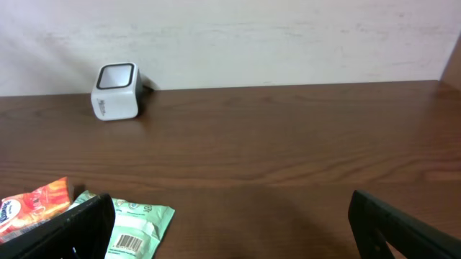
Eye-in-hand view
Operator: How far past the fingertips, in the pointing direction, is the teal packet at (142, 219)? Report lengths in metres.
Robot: 0.117 metres
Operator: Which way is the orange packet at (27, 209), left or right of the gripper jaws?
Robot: Left
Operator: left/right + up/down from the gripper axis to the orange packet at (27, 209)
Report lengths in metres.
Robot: Left: 0.232 metres, down: 0.125 metres
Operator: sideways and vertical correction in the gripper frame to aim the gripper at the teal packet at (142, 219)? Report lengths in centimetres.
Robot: Left: 9.4 centimetres, down: 12.5 centimetres
